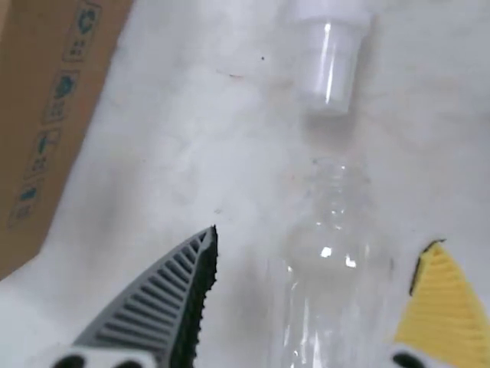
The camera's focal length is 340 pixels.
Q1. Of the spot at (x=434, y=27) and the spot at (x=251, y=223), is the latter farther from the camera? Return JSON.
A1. {"estimate": true}

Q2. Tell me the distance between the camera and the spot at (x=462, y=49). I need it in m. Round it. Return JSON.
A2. {"estimate_m": 0.13}

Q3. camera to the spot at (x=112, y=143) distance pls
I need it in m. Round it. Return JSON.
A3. {"estimate_m": 0.17}

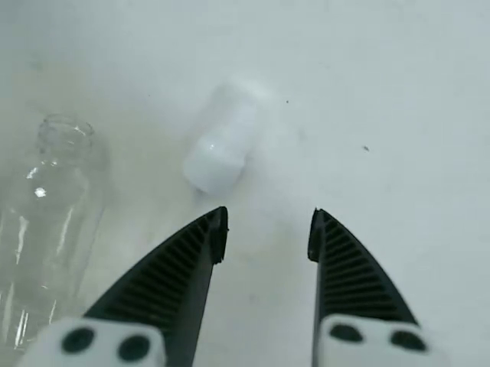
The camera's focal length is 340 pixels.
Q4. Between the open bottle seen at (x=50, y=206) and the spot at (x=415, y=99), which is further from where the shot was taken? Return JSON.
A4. {"estimate": "open bottle seen at (x=50, y=206)"}

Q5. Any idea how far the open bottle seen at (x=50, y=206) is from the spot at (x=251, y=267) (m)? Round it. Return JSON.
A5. {"estimate_m": 0.11}

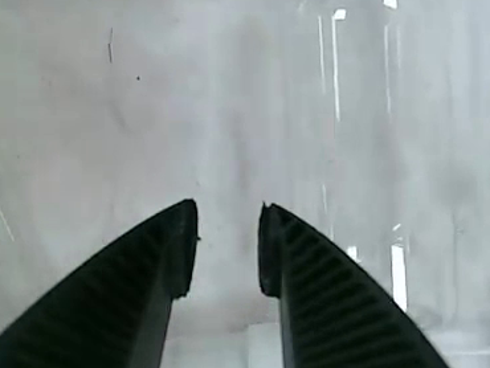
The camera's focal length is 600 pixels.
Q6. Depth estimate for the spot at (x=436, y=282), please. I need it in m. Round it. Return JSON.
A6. {"estimate_m": 0.18}

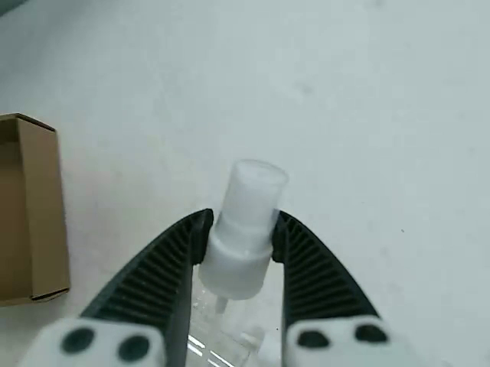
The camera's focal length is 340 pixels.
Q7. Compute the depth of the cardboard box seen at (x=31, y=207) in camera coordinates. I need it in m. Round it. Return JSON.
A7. {"estimate_m": 0.28}

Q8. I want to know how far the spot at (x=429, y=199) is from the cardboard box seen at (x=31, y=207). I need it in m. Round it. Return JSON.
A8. {"estimate_m": 0.33}

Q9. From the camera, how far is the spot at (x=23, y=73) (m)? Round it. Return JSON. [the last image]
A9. {"estimate_m": 0.34}

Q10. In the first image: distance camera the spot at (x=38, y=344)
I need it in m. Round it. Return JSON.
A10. {"estimate_m": 0.22}

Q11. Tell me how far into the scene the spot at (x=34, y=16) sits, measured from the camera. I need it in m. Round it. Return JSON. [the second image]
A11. {"estimate_m": 0.14}

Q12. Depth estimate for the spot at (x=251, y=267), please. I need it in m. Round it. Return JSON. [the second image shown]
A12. {"estimate_m": 0.18}

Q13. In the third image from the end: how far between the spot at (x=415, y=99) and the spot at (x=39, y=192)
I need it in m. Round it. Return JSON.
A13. {"estimate_m": 0.18}

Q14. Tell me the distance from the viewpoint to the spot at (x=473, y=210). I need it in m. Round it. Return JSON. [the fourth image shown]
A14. {"estimate_m": 0.30}

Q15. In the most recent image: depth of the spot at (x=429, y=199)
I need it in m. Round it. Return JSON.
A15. {"estimate_m": 0.30}

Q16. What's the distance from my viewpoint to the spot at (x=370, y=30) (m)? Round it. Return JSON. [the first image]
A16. {"estimate_m": 0.13}

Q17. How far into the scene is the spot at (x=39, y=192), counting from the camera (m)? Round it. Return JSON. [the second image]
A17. {"estimate_m": 0.17}

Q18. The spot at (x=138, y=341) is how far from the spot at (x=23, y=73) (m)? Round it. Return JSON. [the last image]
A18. {"estimate_m": 0.37}

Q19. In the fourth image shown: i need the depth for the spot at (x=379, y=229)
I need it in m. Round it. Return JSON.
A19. {"estimate_m": 0.30}

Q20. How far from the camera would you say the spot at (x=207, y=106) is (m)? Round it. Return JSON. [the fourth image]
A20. {"estimate_m": 0.33}

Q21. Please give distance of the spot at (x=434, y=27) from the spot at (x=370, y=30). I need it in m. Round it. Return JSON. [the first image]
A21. {"estimate_m": 0.02}

